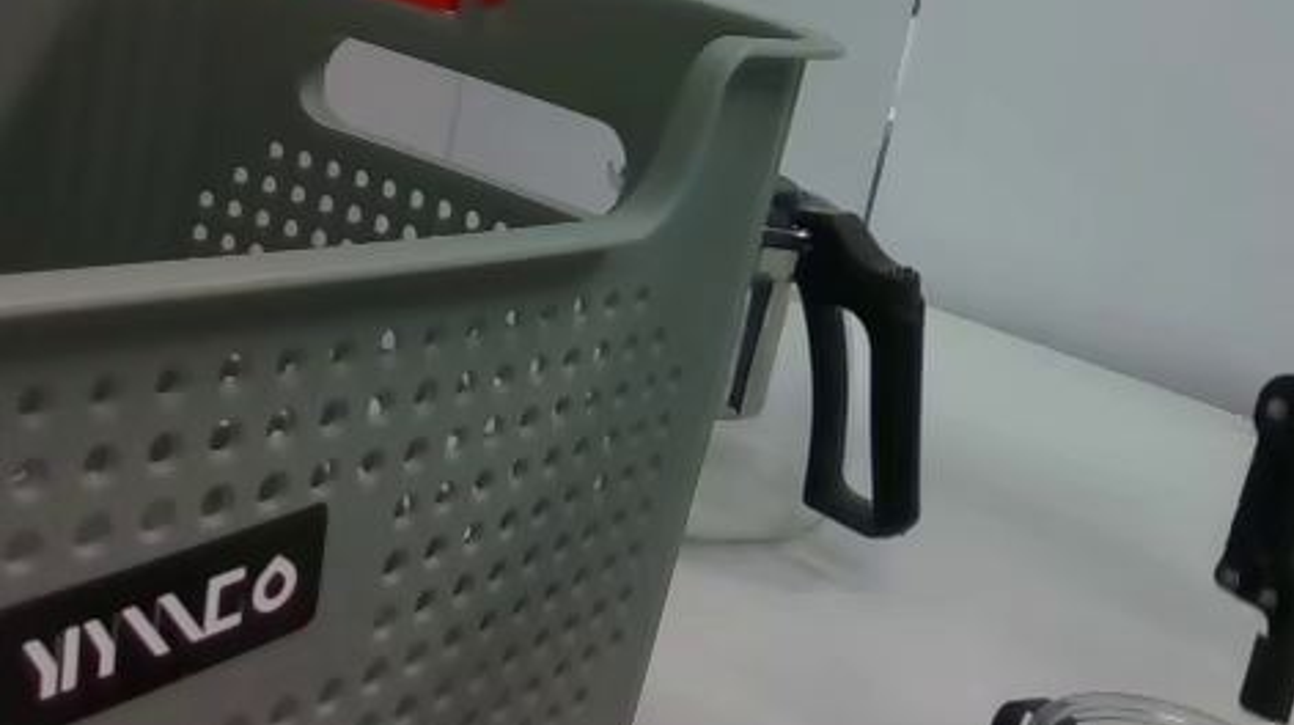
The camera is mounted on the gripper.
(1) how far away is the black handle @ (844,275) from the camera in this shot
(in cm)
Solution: Somewhere near 55.8 cm.
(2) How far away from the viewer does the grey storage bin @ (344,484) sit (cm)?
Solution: It's about 27.1 cm away.
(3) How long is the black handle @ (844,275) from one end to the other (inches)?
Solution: Approximately 4.3 in.
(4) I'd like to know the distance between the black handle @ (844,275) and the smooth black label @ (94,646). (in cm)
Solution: Looks like 34.0 cm.
